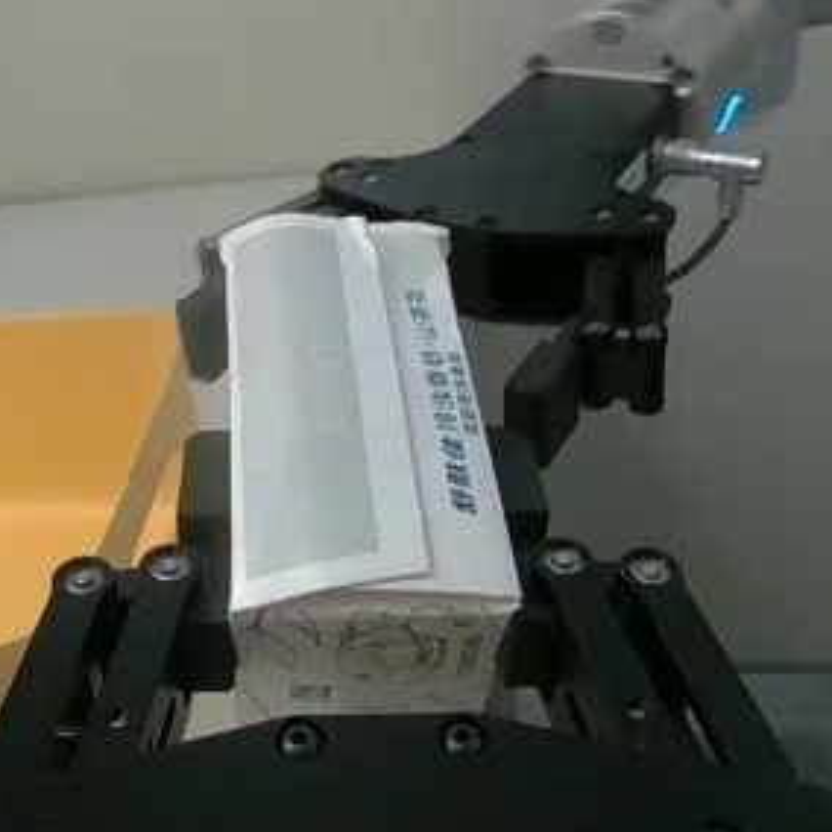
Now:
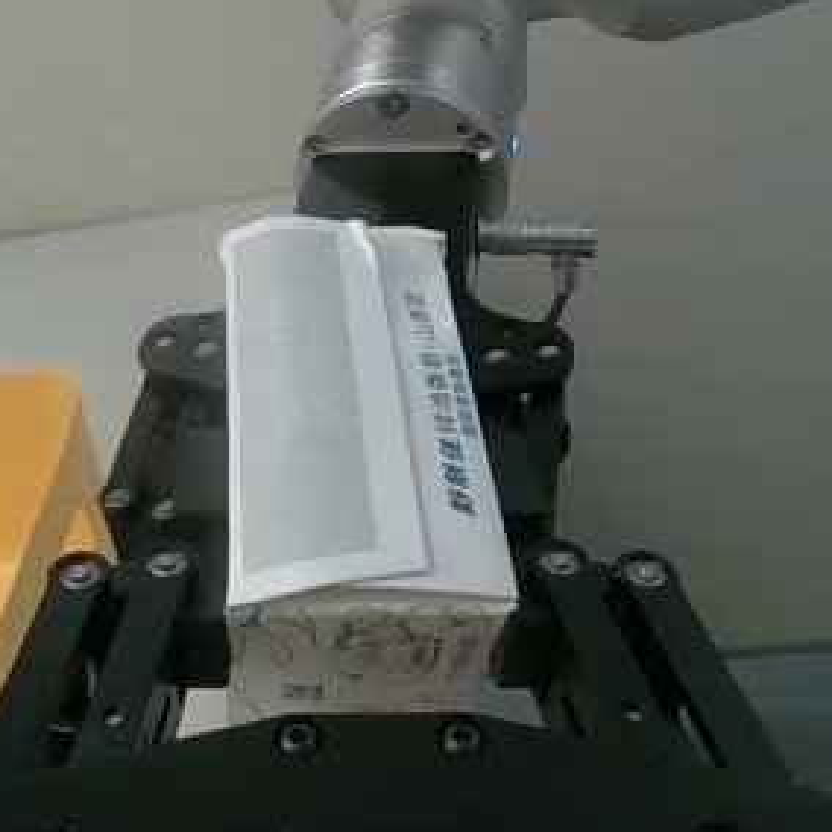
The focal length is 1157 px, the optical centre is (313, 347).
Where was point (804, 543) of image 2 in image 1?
out of view
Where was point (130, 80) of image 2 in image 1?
[236, 42]
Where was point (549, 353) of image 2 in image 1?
moved
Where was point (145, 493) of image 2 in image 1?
moved
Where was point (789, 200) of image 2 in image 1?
out of view
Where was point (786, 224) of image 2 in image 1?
out of view
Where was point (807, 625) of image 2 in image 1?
out of view
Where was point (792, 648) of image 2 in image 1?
out of view
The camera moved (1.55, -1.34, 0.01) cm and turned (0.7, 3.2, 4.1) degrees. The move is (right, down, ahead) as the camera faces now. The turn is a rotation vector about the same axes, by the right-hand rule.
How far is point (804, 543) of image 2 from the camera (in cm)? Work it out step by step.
Match in image 1: out of view, so can't triangulate
Depth by eye ~ 121.2 cm
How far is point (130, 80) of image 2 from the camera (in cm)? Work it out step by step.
Match in image 1: (236, 42)
Lens distortion: small
Corrected for the turn = (236, 42) rotated by (-0.7, -3.2, -4.1) degrees = (150, 64)
Shift in x = 150 - 130 = 20 px
Pixels from centre = 150 - 313 = -163 px
Depth = (focal length * move right - pixels from centre * move ahead) / shift = (1157 * 1.55 - (-163) * 0.01) / 20 = (1793.35 - (-1.63)) / 20 = 1794.98 / 20 = 89.7 cm
